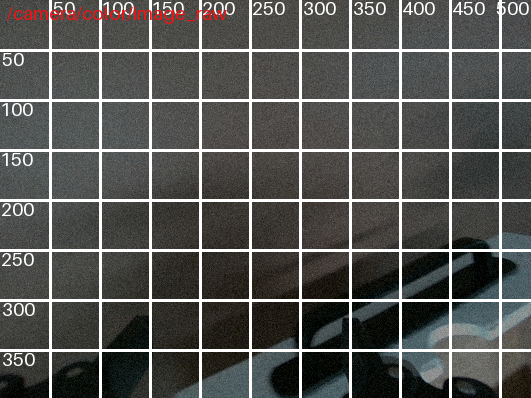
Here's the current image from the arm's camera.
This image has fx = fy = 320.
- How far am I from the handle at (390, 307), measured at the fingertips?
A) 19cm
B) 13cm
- B
